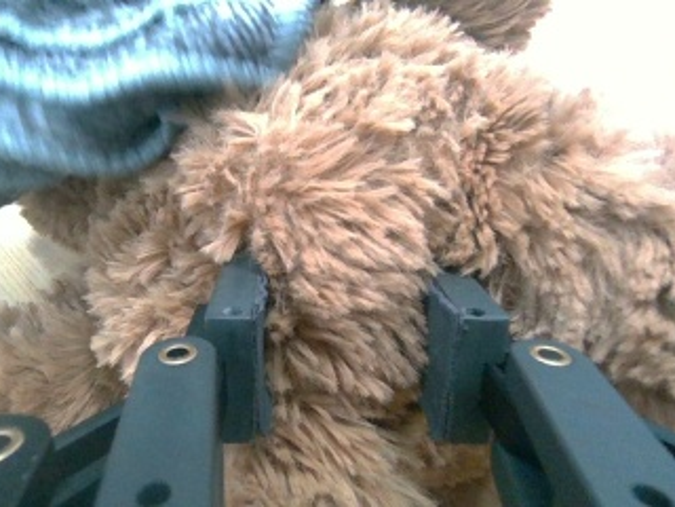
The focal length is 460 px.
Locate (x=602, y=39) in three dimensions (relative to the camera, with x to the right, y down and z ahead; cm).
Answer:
(20.1, -16.4, 36.8)

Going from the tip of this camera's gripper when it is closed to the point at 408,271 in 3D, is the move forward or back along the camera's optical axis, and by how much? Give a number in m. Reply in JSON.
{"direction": "back", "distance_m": 0.024}

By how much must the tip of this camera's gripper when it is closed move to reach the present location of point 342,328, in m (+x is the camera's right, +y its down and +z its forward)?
(0.002, 0.008, -0.026)

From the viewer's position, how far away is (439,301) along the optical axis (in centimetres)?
8.4

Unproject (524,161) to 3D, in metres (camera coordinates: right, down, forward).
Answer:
(0.037, -0.019, 0.096)

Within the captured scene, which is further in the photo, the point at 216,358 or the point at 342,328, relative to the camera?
the point at 342,328

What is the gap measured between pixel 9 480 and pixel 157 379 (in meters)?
0.02

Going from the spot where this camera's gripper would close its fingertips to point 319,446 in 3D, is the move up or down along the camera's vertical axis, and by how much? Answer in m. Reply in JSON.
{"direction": "down", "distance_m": 0.030}

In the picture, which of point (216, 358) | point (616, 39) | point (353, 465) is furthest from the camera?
point (616, 39)

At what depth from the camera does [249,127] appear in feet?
0.30

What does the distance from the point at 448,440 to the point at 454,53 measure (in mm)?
79

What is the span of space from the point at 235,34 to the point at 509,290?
0.09m

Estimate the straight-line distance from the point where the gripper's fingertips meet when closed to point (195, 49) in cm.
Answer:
6.8

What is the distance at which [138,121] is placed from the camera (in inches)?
4.67

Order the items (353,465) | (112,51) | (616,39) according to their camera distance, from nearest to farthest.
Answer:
(353,465) → (112,51) → (616,39)

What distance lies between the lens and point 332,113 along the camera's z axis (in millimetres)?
93

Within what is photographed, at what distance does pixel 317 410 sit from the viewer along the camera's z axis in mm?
88

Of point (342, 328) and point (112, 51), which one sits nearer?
point (342, 328)

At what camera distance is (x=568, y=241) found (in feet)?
0.31

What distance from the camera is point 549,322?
0.10 meters

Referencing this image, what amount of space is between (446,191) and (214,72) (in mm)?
66

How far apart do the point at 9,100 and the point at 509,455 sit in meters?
0.14

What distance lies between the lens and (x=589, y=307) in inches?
3.70

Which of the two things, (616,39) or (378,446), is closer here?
(378,446)

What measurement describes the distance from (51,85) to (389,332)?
0.10 meters

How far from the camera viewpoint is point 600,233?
0.309 feet

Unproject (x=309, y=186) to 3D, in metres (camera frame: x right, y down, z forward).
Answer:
(-0.006, -0.013, 0.089)
